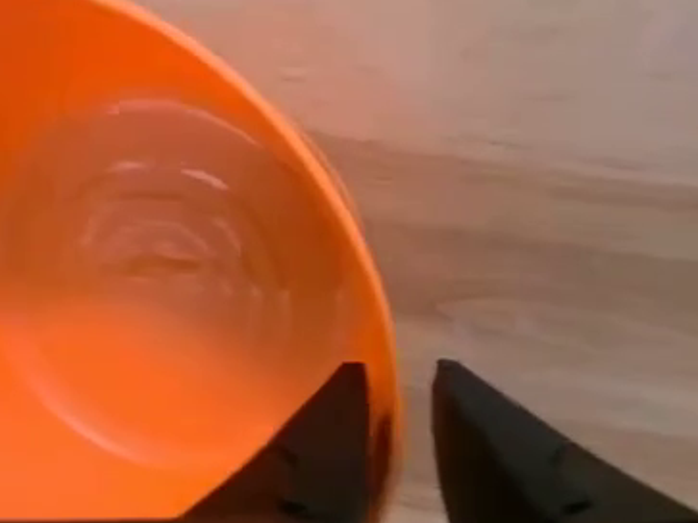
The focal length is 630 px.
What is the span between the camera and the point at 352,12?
120mm

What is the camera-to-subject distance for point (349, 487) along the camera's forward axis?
67 millimetres

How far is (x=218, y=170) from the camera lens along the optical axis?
0.13 metres

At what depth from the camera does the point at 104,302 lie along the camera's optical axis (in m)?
0.14

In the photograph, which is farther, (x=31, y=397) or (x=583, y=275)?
(x=31, y=397)

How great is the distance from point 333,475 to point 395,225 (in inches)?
2.82

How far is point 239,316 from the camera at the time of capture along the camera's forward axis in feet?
0.46

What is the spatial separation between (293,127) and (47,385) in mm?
87

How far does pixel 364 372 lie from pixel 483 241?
0.138 ft

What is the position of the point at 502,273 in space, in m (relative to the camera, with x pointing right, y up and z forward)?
(0.031, -0.003, 0.128)

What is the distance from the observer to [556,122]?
0.384 feet

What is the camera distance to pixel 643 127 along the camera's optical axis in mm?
114

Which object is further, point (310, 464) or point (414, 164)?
point (414, 164)

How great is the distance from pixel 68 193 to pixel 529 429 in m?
0.11

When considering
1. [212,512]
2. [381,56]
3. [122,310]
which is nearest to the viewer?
[212,512]

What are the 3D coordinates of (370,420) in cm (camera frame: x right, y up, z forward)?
(0.3, -2.3, 9.0)

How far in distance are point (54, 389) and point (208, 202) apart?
0.205ft

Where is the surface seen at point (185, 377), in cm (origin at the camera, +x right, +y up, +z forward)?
(-3.9, -2.8, 14.7)

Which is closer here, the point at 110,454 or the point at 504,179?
the point at 504,179

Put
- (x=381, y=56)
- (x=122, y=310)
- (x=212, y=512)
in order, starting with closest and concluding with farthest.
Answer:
(x=212, y=512) → (x=381, y=56) → (x=122, y=310)

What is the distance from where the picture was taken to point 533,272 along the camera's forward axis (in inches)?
4.97

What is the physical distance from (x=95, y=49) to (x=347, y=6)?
0.05 m

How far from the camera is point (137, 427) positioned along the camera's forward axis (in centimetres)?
15.1
